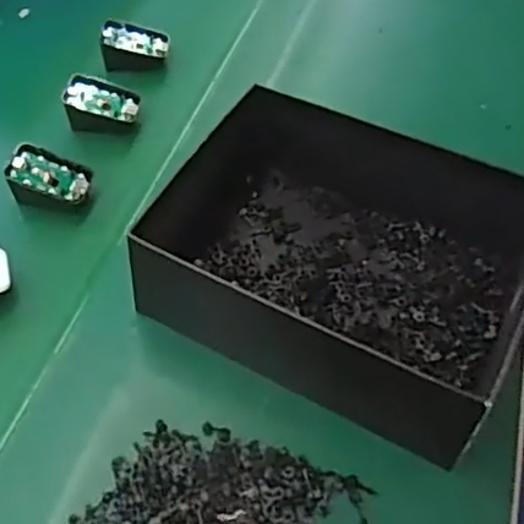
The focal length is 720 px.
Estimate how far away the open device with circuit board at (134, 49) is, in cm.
74.4
